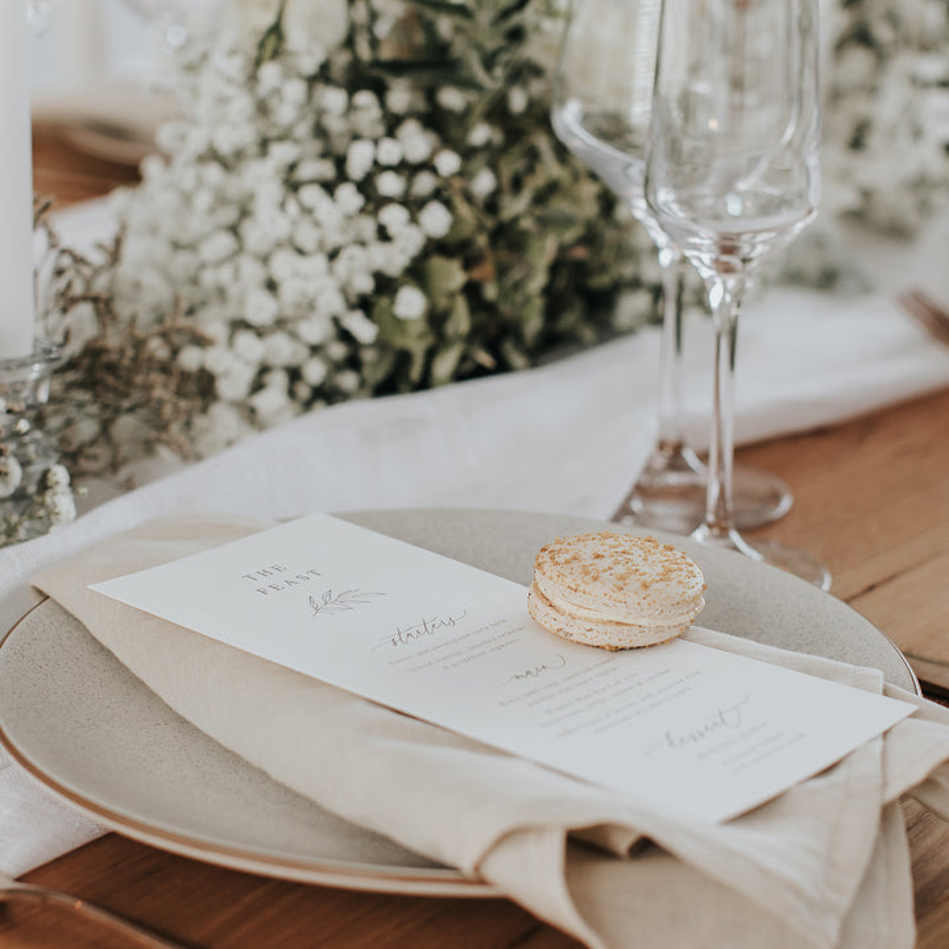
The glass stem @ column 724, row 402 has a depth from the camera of 623 mm.
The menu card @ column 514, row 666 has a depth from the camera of 473 mm.
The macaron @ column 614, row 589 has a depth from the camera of 481 mm.
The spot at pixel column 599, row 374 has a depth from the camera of 804 mm.
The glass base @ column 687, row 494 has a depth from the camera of 717 mm.
